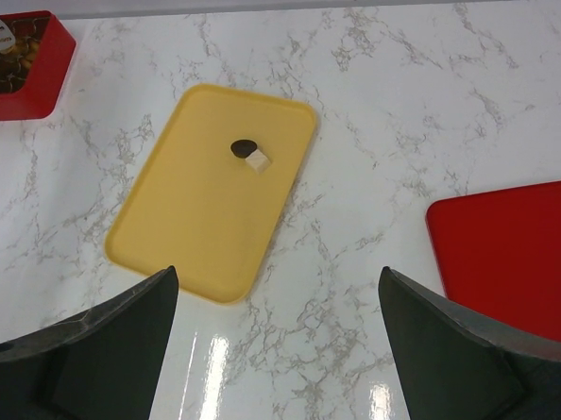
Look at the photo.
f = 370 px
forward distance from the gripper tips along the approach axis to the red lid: 17.4 centimetres.
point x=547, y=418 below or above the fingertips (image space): Below.
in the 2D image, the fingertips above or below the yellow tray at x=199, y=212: Below.
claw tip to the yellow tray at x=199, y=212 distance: 37.4 centimetres.
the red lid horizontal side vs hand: Right.
